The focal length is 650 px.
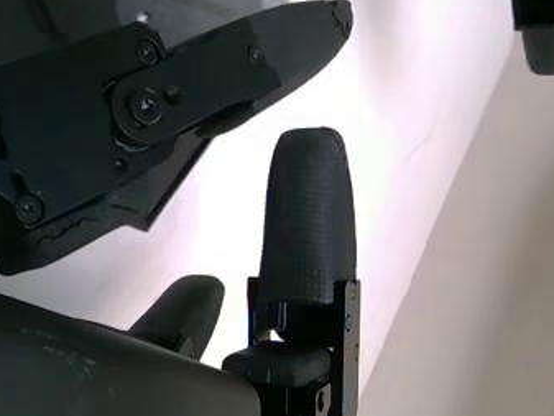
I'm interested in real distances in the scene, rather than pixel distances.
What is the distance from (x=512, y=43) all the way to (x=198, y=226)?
0.812 m

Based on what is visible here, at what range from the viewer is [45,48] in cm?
13.4

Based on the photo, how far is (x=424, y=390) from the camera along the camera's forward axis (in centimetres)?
88.6

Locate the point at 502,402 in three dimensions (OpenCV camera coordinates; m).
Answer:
(0.321, 0.279, 0.955)

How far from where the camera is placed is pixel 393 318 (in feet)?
2.517

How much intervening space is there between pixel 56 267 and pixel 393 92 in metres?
0.359

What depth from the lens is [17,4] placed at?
0.418ft

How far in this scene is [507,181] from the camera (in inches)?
40.78

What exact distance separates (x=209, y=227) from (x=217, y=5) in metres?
0.166

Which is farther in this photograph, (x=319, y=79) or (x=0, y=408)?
(x=319, y=79)

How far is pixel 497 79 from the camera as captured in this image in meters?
0.940

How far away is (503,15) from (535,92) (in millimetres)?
233

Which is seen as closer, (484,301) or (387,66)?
(387,66)

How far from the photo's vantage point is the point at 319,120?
1.284 feet

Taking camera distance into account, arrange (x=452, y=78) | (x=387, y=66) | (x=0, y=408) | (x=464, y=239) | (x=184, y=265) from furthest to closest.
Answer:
(x=464, y=239) → (x=452, y=78) → (x=387, y=66) → (x=184, y=265) → (x=0, y=408)

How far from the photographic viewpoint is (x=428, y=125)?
64.8 cm

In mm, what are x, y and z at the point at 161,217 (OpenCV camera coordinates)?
(-48, 4, 264)

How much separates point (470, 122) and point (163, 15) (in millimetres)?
747

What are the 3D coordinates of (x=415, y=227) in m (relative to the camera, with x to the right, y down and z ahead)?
(0.150, 0.022, 0.728)

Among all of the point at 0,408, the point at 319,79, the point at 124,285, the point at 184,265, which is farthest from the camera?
the point at 319,79

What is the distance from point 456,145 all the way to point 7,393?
781 millimetres

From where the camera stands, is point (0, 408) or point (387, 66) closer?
point (0, 408)

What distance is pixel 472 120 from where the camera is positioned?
85.8 centimetres
